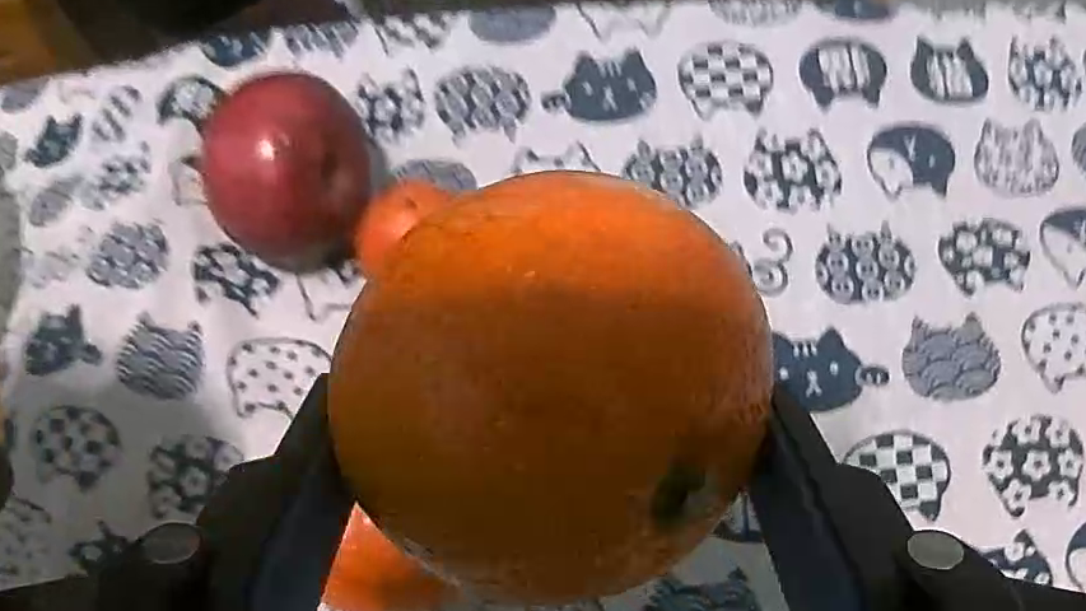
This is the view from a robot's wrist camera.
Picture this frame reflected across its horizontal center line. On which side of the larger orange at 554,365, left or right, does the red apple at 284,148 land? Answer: Left
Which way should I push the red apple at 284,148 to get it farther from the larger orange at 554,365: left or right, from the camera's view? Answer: Left
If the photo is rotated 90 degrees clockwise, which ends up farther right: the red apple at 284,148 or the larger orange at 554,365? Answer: The red apple
